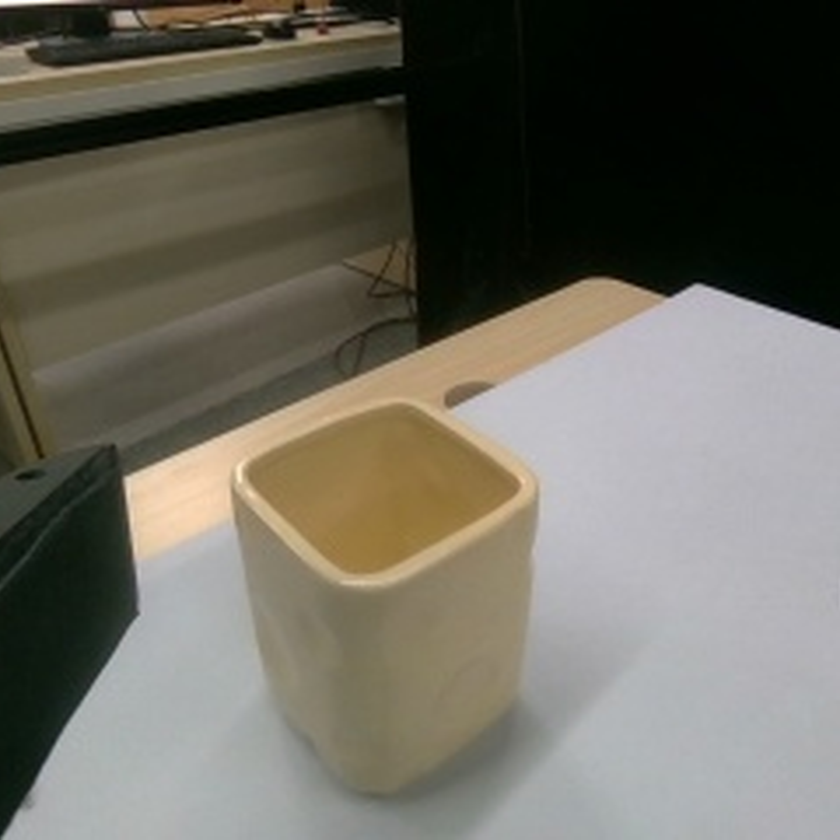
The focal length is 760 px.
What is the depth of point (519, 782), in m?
0.270
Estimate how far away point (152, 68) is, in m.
1.280
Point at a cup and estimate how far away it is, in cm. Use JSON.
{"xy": [390, 586], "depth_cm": 20.6}
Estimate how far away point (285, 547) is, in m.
0.222
